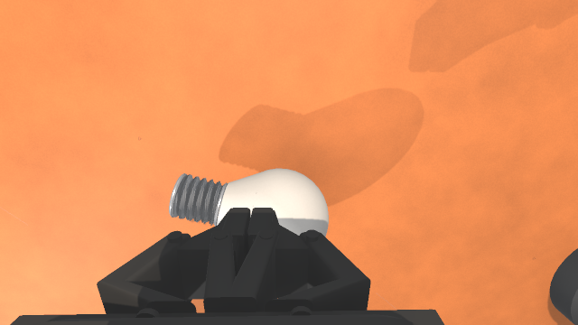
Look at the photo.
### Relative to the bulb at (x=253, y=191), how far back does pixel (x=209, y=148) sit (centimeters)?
about 3.4 cm

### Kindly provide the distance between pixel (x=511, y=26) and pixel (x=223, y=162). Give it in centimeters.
about 18.7 cm

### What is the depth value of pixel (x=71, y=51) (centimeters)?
about 15.0 cm

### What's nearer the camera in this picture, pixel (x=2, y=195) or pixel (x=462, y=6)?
pixel (x=462, y=6)

